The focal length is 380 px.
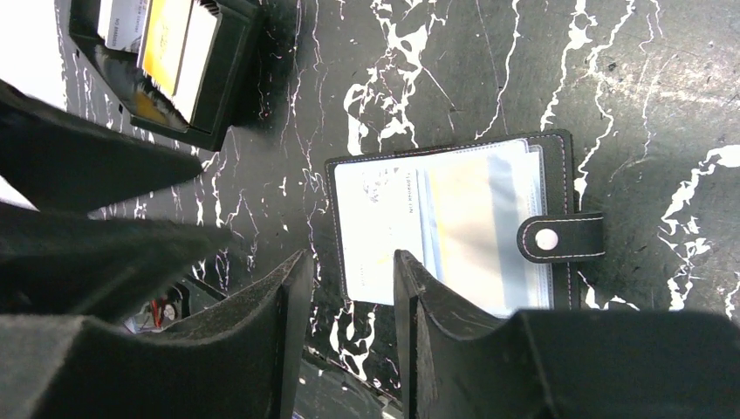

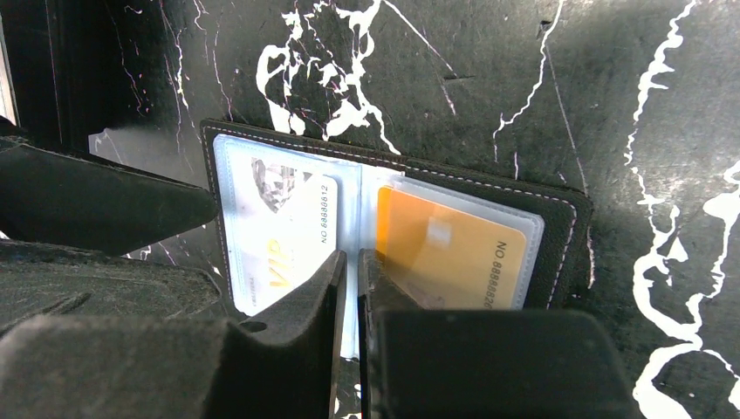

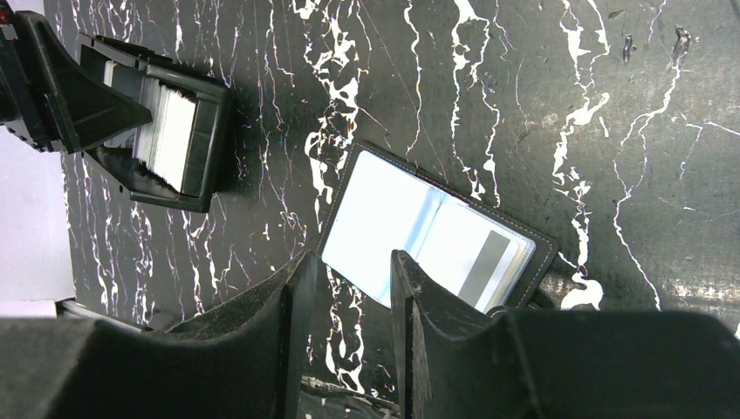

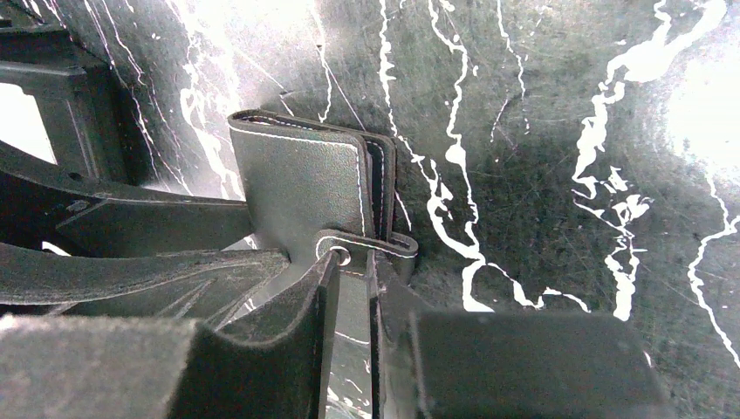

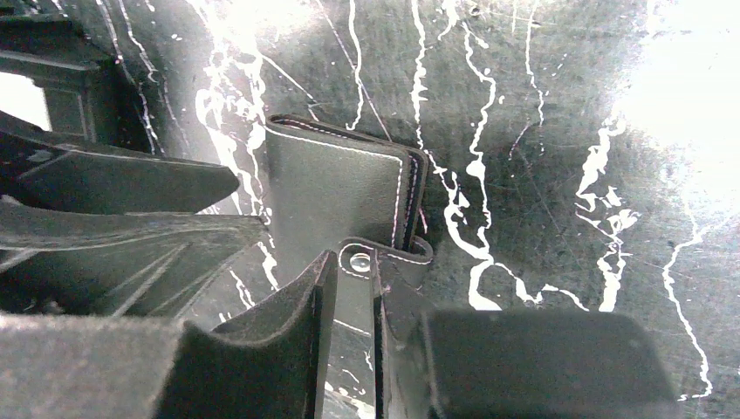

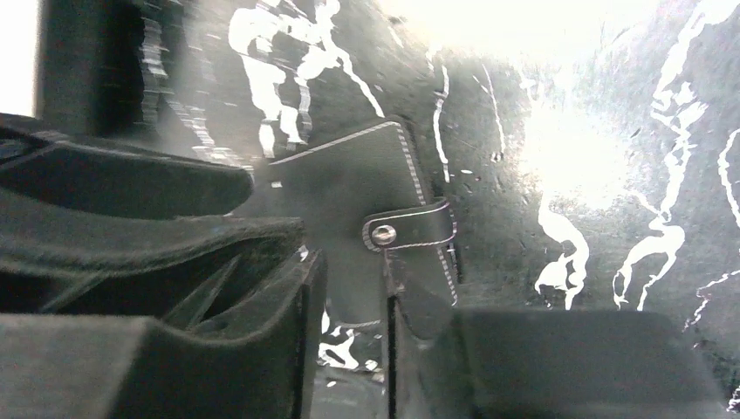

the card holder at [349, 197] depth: 194 mm
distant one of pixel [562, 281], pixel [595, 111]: Pixel [562, 281]
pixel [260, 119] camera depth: 199 mm
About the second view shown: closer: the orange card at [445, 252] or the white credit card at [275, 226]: The orange card
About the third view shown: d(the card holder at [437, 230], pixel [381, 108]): 98 mm
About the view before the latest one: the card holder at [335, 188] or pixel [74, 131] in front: The card holder at [335, 188]
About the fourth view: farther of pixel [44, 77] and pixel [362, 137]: Pixel [44, 77]
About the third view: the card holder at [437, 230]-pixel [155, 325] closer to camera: The card holder at [437, 230]
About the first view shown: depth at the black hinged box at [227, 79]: 281 mm
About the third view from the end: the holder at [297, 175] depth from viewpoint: 156 mm
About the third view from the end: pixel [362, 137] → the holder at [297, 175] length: 35 mm
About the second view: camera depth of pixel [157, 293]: 113 mm
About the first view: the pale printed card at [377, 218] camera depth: 249 mm
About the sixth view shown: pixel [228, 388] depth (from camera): 58 mm
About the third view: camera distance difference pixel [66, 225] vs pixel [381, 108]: 397 mm
